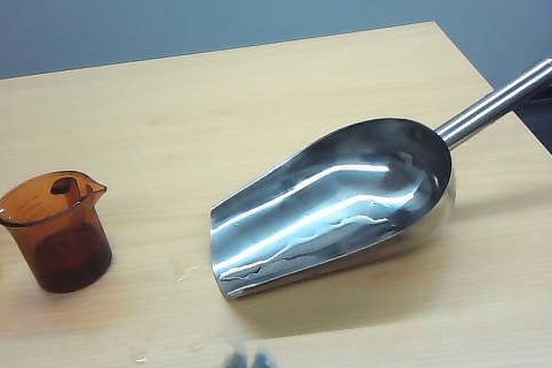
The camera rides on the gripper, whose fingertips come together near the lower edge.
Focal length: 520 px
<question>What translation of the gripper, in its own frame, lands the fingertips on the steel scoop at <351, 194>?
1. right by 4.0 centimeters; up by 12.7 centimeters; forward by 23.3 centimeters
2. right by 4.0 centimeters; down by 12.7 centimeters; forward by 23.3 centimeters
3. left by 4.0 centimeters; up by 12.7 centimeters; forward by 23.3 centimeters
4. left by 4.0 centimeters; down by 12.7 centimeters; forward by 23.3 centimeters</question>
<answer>2.</answer>
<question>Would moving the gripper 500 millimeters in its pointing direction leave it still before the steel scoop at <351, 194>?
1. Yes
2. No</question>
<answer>2.</answer>
